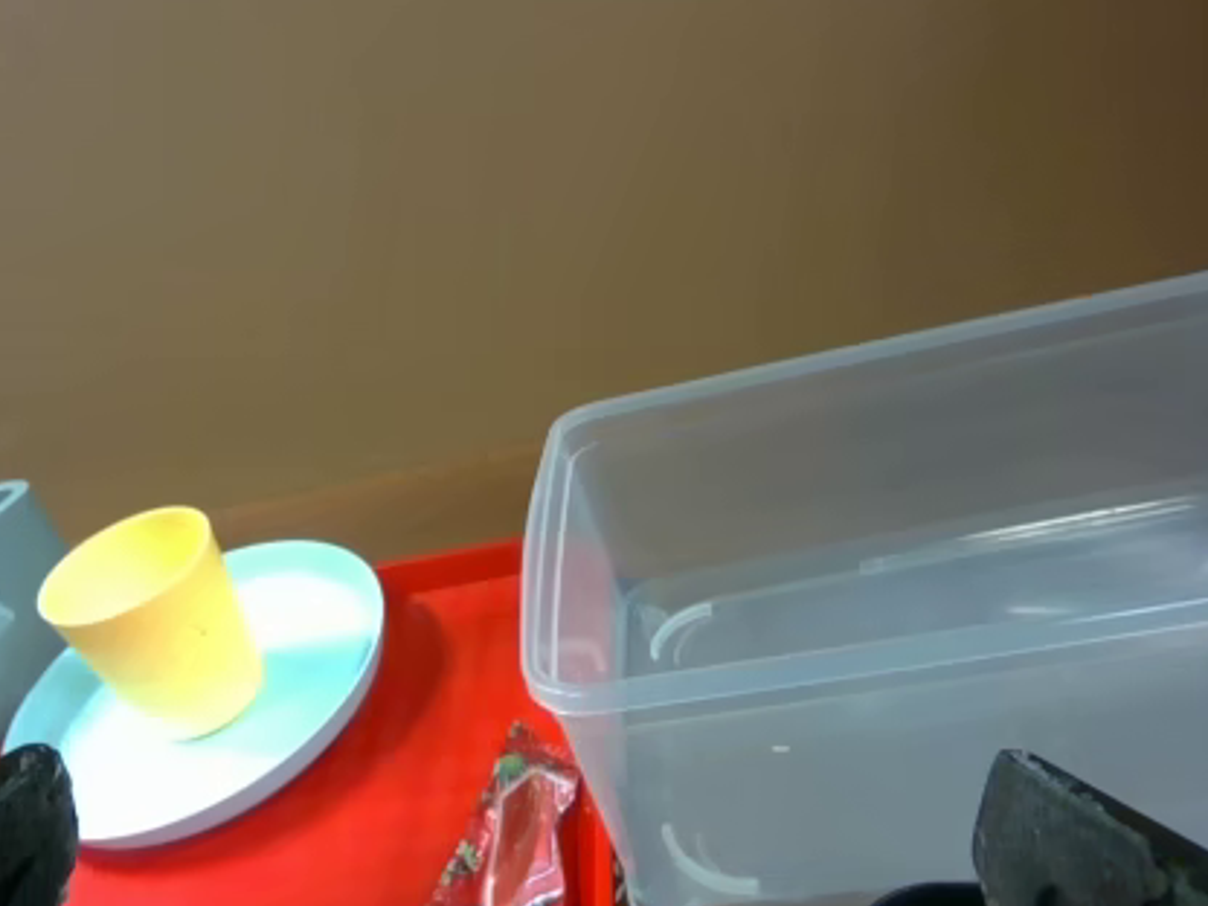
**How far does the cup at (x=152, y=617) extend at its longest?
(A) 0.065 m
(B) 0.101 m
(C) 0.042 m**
(B)

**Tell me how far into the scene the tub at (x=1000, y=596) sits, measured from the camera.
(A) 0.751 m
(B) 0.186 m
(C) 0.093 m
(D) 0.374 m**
(D)

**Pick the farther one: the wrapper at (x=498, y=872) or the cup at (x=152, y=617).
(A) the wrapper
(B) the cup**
(B)

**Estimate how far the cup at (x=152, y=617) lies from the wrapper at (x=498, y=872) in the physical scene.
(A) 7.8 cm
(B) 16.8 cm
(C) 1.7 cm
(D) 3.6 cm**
(B)

